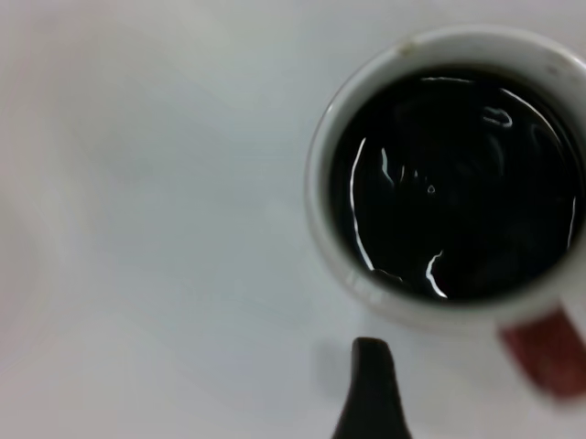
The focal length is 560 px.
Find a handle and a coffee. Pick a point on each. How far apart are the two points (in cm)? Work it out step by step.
Handle: at (548, 354), depth ≈ 22.7 cm
Coffee: at (452, 183), depth ≈ 23.3 cm
Offset in the image plane ≈ 7.9 cm
Depth offset = 23.3 - 22.7 = 0.6 cm
Straight-line distance = sqrt(offset in the image plane^2 + depth offset^2) = sqrt(7.9^2 + 0.6^2) = 7.9 cm
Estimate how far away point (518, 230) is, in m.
0.228
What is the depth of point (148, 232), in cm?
25.8
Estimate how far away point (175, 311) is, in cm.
25.5
